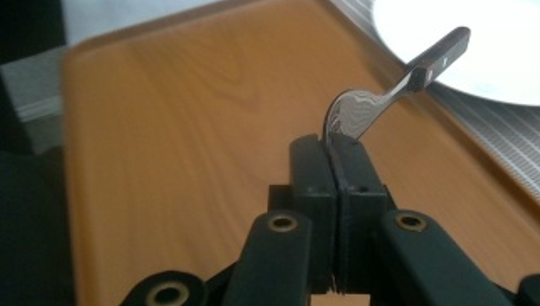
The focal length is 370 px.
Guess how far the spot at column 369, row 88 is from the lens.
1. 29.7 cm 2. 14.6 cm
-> 1
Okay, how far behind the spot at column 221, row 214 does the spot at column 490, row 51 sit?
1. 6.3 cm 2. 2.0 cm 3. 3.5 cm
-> 1
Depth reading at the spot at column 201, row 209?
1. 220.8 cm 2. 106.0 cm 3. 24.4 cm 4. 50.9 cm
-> 3
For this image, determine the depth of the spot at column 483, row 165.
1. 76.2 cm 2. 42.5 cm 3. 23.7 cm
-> 3
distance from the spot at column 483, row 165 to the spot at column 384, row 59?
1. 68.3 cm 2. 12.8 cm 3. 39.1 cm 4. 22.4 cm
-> 2
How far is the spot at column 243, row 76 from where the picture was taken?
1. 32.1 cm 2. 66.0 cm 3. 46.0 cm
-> 1
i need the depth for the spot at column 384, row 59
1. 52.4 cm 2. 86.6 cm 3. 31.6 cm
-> 3
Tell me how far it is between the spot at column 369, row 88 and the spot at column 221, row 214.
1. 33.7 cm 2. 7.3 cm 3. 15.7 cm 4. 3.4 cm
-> 3
